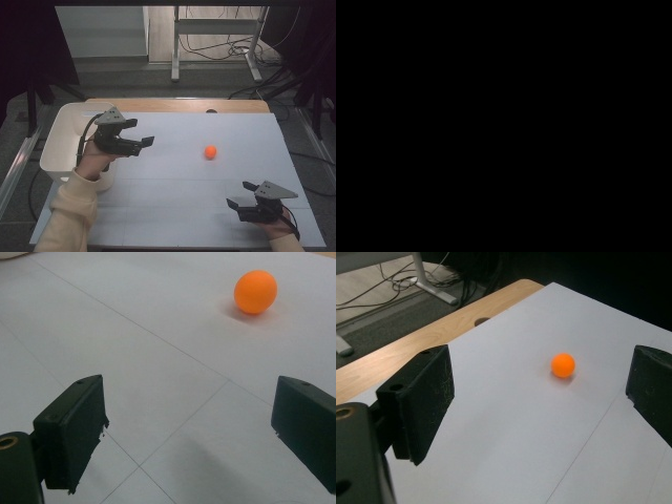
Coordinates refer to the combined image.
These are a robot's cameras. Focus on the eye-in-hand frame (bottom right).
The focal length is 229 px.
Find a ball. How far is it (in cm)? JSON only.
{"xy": [563, 364], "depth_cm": 36.7}
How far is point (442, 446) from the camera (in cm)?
29.1
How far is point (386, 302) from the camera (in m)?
1.736
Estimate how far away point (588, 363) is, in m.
0.424
